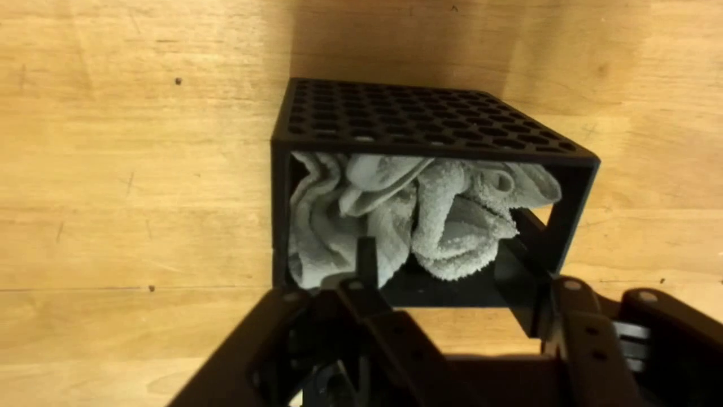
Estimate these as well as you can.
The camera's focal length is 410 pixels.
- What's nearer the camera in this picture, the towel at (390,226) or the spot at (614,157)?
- The towel at (390,226)
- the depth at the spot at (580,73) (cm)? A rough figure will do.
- Around 29 centimetres
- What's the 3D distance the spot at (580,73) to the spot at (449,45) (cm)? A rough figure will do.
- Around 10 centimetres
